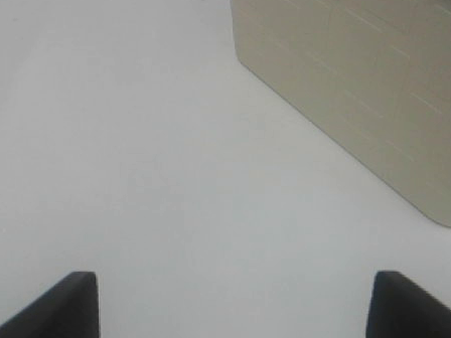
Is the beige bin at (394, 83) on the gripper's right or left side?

Right

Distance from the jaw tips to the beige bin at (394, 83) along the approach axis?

About 26.3 cm

